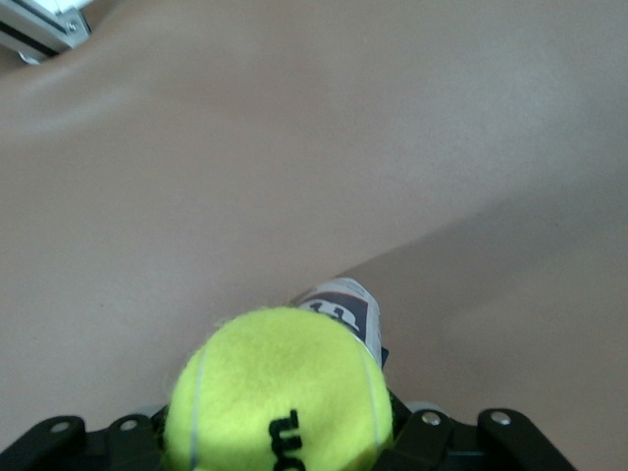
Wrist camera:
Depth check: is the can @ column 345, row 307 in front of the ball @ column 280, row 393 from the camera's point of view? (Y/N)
N

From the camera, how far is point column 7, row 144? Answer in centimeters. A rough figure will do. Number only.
43

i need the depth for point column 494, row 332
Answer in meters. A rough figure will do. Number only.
0.37

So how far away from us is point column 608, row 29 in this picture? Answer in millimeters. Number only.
346

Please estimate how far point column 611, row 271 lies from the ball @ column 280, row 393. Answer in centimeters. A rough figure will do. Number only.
39

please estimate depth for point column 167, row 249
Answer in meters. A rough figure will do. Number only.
0.41

